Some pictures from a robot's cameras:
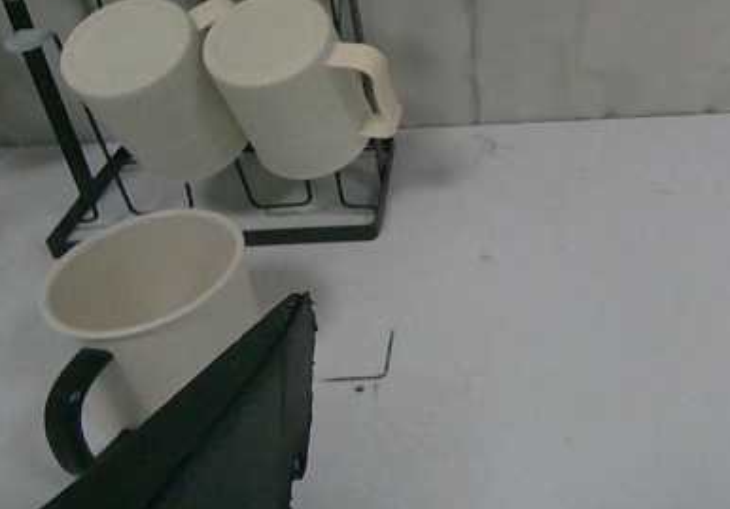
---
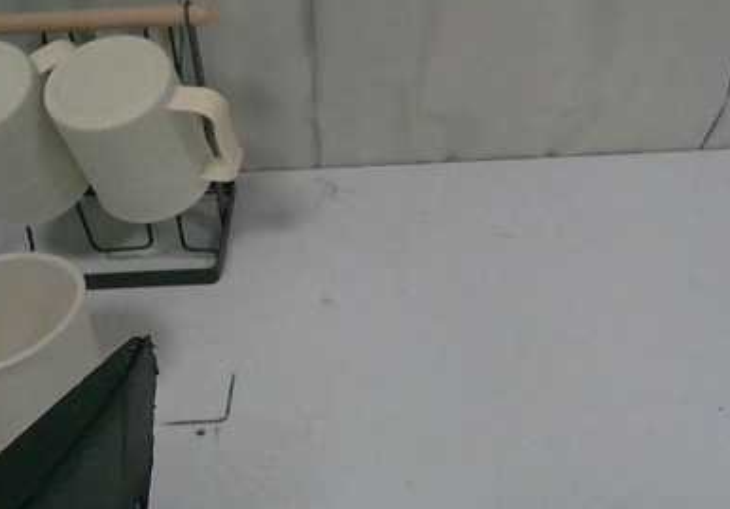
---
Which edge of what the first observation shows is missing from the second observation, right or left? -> left
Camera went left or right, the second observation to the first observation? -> left
